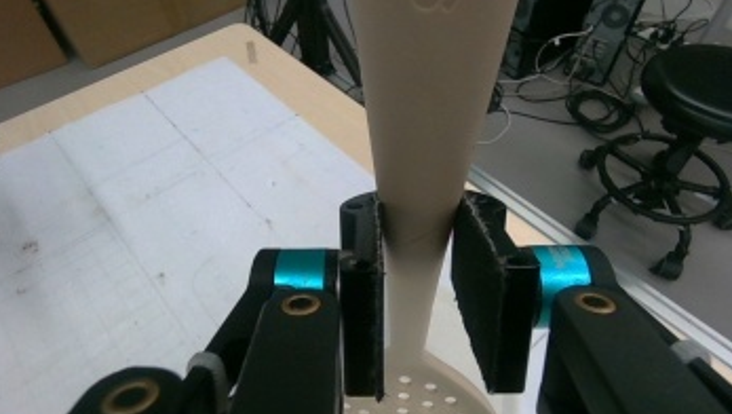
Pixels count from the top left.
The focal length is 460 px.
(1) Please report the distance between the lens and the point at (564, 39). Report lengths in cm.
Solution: 161.3 cm
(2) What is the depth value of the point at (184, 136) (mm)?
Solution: 594 mm
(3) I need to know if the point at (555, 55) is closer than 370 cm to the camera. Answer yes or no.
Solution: yes
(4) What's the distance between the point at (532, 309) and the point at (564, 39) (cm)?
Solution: 178.8 cm
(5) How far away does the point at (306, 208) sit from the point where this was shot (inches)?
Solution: 20.1 in
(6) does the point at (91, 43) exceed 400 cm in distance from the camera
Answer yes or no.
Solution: no
